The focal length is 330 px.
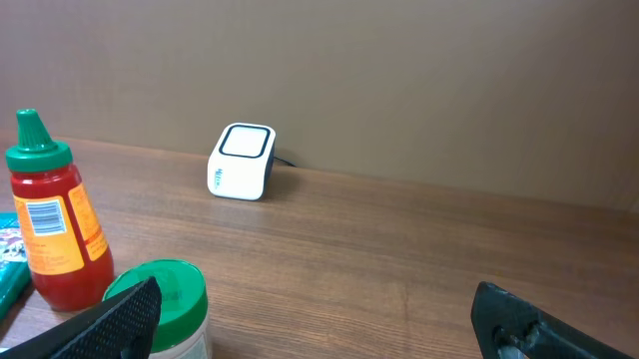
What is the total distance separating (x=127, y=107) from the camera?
0.637 meters

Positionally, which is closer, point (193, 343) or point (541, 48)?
point (193, 343)

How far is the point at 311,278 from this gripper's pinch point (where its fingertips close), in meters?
0.281

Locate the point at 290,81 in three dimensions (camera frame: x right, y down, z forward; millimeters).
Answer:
(-47, -173, 577)

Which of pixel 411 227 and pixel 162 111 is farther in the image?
pixel 162 111

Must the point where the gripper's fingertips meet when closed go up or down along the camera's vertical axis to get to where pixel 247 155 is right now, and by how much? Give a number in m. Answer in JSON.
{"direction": "up", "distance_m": 0.071}

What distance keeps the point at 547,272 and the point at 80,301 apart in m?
0.526

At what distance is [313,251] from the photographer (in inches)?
16.08

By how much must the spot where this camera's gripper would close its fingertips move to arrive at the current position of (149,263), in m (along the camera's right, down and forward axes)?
(-0.127, 0.030, 0.149)

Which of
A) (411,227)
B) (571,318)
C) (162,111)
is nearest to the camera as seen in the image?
(571,318)

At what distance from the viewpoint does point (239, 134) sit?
0.545 m

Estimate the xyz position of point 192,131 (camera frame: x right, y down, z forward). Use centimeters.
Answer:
(-24.7, -9.4, 64.1)

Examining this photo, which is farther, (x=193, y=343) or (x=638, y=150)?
(x=638, y=150)

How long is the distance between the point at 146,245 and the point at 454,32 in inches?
21.45

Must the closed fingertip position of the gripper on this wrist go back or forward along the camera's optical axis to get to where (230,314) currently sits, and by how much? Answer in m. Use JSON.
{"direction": "forward", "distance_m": 0.214}

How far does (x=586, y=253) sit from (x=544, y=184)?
0.172m

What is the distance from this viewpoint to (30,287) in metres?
0.315

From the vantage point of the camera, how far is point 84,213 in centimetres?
27.5

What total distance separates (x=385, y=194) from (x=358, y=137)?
12.0cm

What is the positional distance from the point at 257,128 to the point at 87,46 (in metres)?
0.361

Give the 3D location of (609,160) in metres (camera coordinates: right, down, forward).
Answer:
(0.517, -0.032, 0.566)

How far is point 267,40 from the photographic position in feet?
1.814

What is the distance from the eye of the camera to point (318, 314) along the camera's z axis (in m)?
0.319

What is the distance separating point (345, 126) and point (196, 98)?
28.8 cm

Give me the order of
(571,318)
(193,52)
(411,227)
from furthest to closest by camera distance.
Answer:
(193,52) → (411,227) → (571,318)

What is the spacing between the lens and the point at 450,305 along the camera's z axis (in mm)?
346

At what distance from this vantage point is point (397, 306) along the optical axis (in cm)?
33.8
